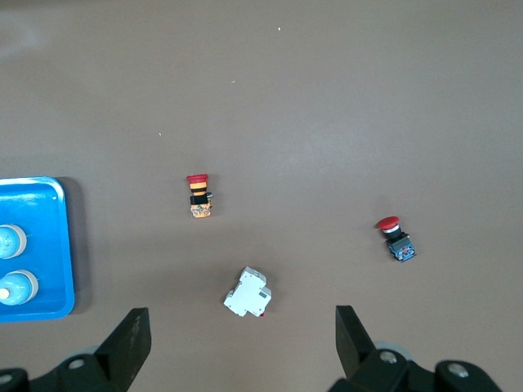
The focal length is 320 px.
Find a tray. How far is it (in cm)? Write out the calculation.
Position in the image: (31, 202)
Edge pixels: (37, 177), (37, 319)
Span in pixels = 319 - 177 = 142 px
Real span ≈ 26.3 cm
Distance from the camera = focal length · real span / span in pixels = 320 · 26.3 / 142 = 59.3 cm
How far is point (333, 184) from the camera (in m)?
0.59
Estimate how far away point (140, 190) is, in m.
0.60
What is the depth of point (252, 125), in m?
0.59
